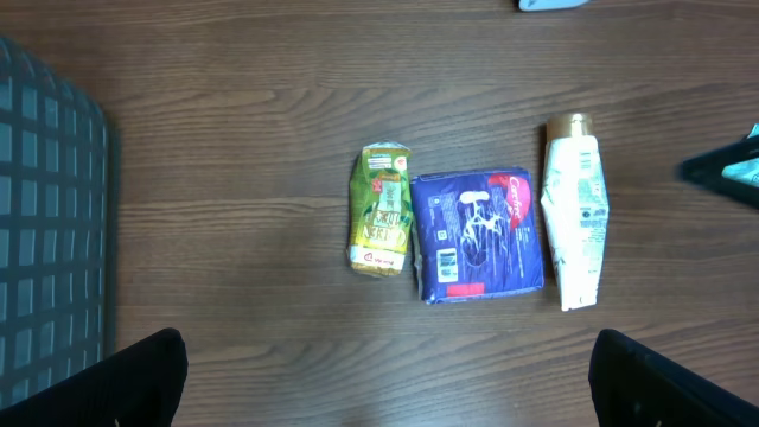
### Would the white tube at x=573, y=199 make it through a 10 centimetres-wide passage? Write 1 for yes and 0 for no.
1

